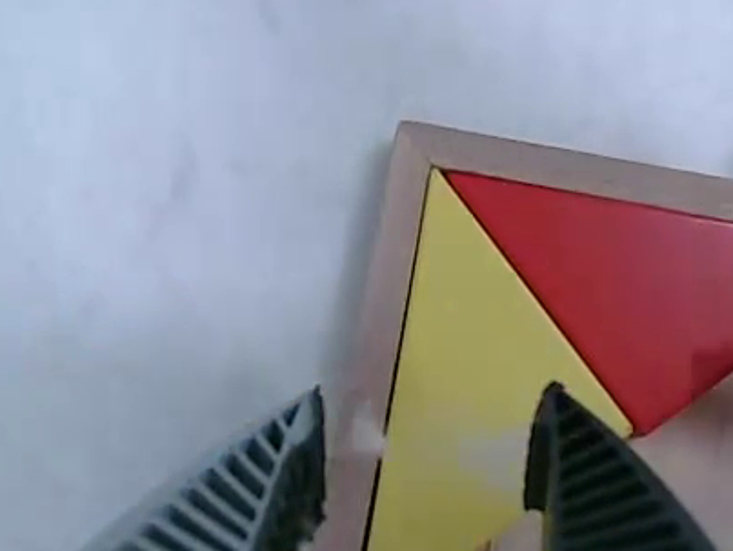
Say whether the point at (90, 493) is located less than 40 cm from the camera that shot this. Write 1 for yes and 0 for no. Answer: 1
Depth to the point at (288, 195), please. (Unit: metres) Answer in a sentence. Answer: From the lens, the point at (288, 195) is about 0.187 m away.
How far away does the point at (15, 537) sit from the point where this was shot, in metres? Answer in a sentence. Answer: The point at (15, 537) has a depth from the camera of 0.167 m.
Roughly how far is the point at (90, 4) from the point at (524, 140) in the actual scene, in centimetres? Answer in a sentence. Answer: The distance from the point at (90, 4) to the point at (524, 140) is 10.8 cm.
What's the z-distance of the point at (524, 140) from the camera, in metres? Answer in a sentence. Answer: The distance between the lens and the point at (524, 140) is 0.185 m.
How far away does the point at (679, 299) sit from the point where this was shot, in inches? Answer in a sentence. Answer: The point at (679, 299) sits 6.9 in from the camera.
